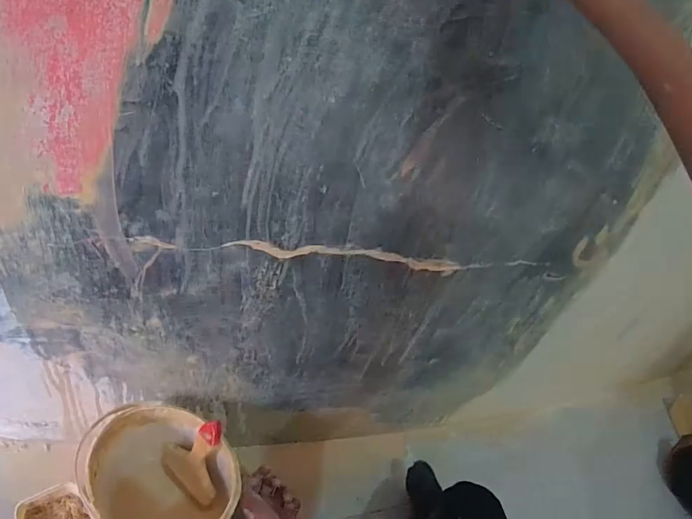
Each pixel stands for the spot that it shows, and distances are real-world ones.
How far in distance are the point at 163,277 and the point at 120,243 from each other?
0.057m

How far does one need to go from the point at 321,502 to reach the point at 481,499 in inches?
10.75

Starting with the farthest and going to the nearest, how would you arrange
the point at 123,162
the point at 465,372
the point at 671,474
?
1. the point at 671,474
2. the point at 465,372
3. the point at 123,162

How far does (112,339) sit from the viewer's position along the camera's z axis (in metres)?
0.417

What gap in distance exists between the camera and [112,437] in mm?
432

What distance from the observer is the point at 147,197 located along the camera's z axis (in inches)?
12.73

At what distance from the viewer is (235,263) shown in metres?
0.397

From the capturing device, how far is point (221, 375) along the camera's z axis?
1.669 feet

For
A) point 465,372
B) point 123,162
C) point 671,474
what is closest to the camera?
point 123,162

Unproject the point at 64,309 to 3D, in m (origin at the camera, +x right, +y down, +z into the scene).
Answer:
(-0.285, 0.044, 0.368)

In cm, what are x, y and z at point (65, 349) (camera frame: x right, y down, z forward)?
(-32.0, 9.5, 40.9)

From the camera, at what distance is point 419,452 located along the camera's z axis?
2.410 ft

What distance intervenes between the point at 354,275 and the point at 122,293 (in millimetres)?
238

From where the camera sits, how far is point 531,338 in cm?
64.8

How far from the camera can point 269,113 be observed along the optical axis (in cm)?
30.8

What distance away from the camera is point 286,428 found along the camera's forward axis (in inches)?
25.41

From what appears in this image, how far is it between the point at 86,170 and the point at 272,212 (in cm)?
16.3

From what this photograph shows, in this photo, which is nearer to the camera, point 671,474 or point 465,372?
point 465,372

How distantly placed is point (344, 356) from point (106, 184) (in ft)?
1.173

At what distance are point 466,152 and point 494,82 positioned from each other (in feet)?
0.233

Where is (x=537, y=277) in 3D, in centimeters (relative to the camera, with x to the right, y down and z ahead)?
(25.6, 2.1, 53.9)
